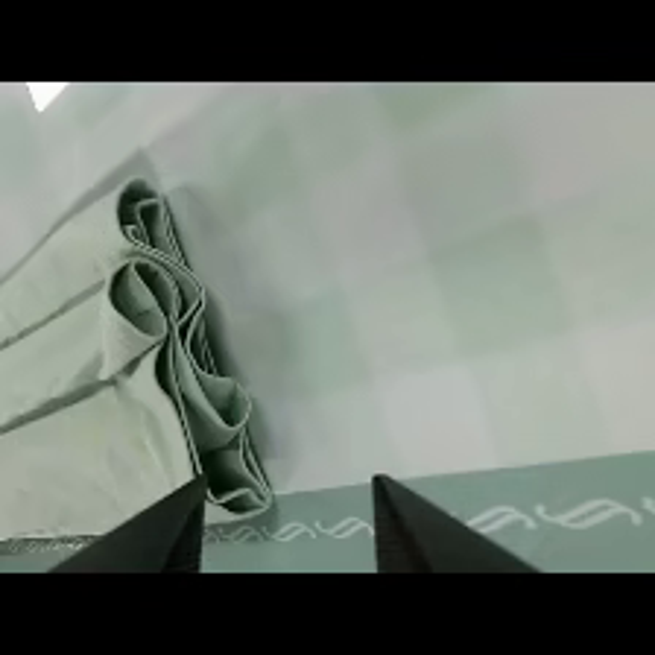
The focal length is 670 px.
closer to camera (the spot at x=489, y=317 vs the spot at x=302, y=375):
The spot at x=489, y=317.
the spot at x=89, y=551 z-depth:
0.14 meters.
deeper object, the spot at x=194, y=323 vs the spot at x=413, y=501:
The spot at x=194, y=323.
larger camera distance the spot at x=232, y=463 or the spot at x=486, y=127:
The spot at x=232, y=463.
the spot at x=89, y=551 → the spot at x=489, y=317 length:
0.17 meters.
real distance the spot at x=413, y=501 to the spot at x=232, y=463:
0.18 meters.
